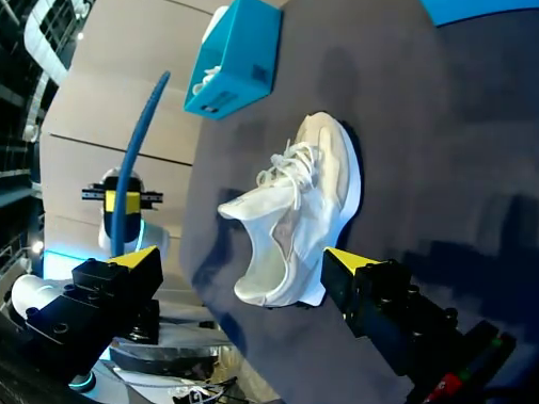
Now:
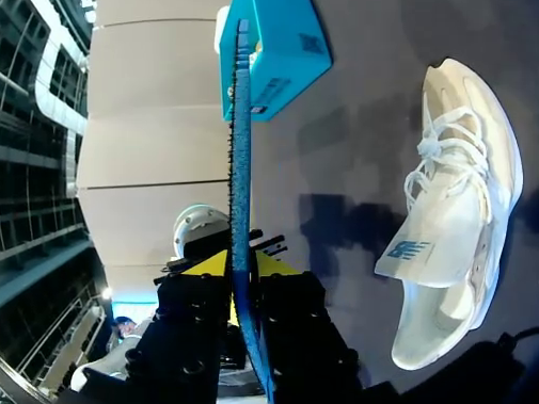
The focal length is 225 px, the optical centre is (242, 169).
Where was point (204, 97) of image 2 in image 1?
[177, 82]
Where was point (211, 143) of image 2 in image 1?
[170, 125]
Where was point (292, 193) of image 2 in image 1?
[217, 185]
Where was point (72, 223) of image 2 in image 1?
[19, 167]
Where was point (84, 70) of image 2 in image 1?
[78, 17]
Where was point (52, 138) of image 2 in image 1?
[26, 75]
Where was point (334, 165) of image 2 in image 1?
[248, 167]
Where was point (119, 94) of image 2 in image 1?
[103, 55]
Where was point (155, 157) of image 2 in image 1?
[117, 123]
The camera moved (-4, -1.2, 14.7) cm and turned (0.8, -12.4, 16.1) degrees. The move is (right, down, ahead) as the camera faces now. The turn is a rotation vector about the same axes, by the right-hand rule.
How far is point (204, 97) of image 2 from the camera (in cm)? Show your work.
Match in image 1: (177, 82)
Lens distortion: too large to triangulate
Estimated depth ≈ 178.8 cm
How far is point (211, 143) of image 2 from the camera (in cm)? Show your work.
Match in image 1: (170, 125)
Lens distortion: small
With the camera's turn undone = (170, 125) rotated by (-0.8, 12.4, -16.1) degrees = (212, 144)
Shift in x = 212 - 211 = 1 px, too small to triangulate
Estimated depth ≈ 171.9 cm
